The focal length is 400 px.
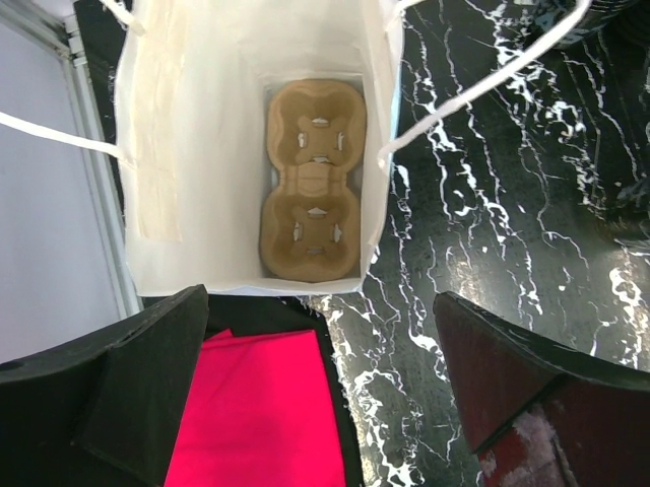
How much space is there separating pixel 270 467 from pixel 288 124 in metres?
0.373

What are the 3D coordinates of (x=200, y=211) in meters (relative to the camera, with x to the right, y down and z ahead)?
(-0.094, -0.027, 0.294)

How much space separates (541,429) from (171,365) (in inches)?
3.77

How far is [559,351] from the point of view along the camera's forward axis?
89 millimetres

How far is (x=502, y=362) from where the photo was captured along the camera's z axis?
0.095 m

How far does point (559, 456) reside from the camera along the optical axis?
0.239 feet

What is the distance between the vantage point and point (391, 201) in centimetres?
45.2

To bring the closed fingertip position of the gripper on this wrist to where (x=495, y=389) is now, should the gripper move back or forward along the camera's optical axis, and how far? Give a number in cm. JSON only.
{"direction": "back", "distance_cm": 5.1}

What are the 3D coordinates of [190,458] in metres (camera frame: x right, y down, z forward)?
(-0.148, 0.230, 0.428)

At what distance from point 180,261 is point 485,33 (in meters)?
0.417

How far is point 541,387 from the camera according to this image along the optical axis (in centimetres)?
7.8

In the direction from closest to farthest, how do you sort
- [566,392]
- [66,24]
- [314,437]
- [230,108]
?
[566,392] < [230,108] < [314,437] < [66,24]

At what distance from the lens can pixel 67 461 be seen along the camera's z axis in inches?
2.77

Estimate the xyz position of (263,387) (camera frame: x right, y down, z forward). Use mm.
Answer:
(-67, 149, 420)

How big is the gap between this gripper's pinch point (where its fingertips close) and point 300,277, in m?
0.289

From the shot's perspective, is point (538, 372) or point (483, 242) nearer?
point (538, 372)

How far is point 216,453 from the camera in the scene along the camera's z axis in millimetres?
425

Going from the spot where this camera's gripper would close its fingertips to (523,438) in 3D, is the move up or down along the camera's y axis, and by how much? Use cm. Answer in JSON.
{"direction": "down", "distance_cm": 2.2}

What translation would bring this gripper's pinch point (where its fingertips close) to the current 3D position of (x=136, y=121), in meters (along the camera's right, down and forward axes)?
(-0.102, -0.088, 0.065)

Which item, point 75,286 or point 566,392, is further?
point 75,286

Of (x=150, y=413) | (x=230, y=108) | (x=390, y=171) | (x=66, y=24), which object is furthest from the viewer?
(x=66, y=24)

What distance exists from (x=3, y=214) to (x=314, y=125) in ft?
1.117

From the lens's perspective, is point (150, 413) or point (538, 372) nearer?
point (538, 372)

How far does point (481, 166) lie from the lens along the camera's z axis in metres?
0.440

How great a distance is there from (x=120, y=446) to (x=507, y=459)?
0.088 m

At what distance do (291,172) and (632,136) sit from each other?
36.8cm

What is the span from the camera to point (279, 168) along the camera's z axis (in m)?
0.427
